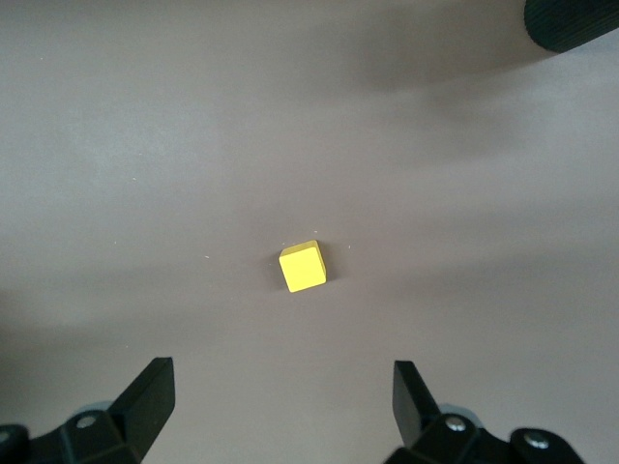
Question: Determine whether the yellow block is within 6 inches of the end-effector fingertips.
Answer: no

